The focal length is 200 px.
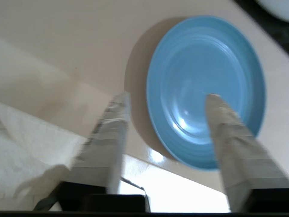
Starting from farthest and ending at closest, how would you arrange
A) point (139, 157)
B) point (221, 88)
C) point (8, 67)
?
point (221, 88), point (139, 157), point (8, 67)

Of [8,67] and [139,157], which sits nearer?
[8,67]

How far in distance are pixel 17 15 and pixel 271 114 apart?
0.403 metres

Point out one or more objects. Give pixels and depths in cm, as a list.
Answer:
- plate (199,60): 27.5 cm

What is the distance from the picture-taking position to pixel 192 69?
0.270 metres

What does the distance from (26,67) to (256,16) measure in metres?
0.353

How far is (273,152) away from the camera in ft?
1.164

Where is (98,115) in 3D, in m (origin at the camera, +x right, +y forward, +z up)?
(-0.052, 0.223, -0.008)

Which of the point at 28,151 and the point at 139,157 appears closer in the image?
the point at 28,151

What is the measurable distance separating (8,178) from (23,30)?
14.5 centimetres

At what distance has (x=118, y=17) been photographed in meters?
0.233

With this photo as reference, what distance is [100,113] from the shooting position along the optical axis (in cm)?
22.4

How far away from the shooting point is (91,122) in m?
0.220

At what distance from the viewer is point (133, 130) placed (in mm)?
239

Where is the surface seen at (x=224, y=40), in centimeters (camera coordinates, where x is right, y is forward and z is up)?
(11.8, 28.3, 10.0)

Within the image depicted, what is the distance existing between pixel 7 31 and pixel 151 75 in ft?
0.485

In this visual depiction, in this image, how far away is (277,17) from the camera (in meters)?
0.345

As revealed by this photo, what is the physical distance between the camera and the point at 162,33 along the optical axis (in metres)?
0.256
